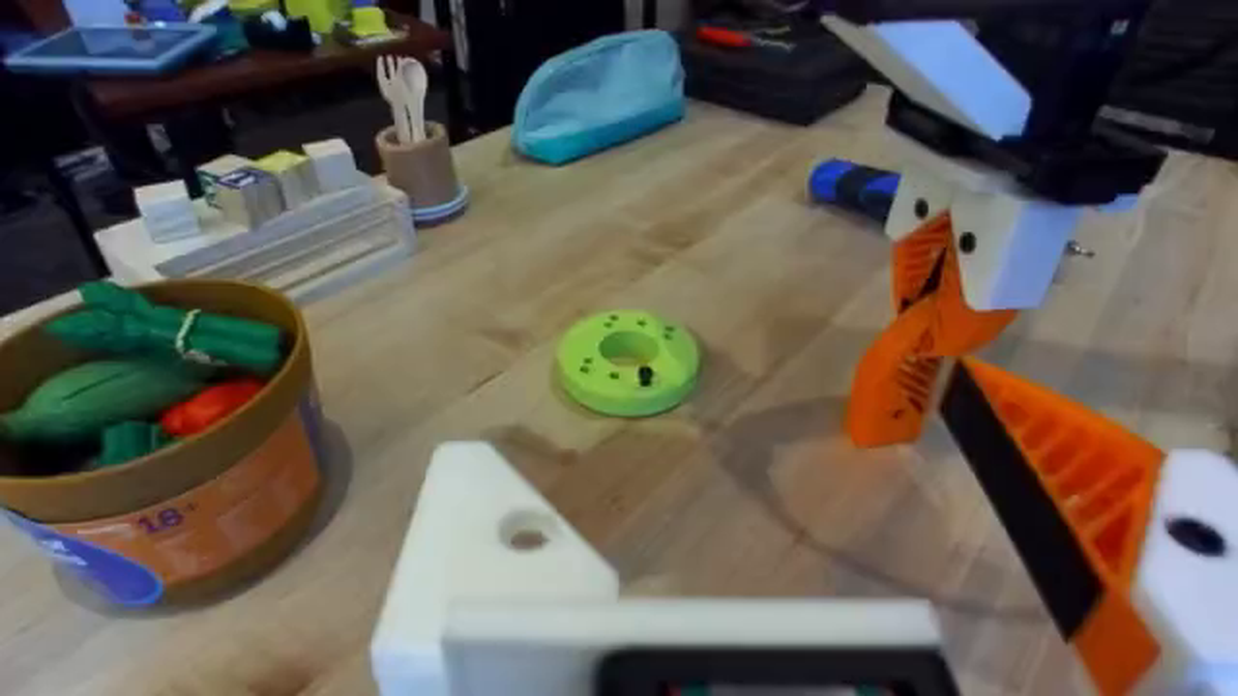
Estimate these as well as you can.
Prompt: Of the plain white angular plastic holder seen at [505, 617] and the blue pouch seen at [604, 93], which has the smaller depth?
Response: the plain white angular plastic holder

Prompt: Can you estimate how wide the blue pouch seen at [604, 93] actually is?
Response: Around 9.8 cm, I'd say.

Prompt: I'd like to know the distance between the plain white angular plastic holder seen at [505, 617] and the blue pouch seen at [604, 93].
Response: Roughly 70.2 cm.

